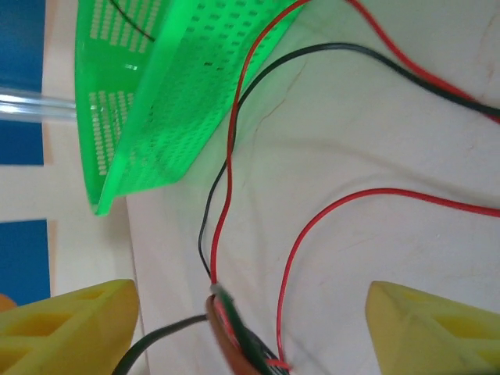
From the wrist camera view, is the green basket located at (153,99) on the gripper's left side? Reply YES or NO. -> YES
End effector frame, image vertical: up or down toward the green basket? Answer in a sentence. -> In the wrist camera frame, the gripper points at the green basket by going up.
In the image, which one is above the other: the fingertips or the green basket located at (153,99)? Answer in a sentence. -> The green basket located at (153,99) appears above the fingertips in the image.
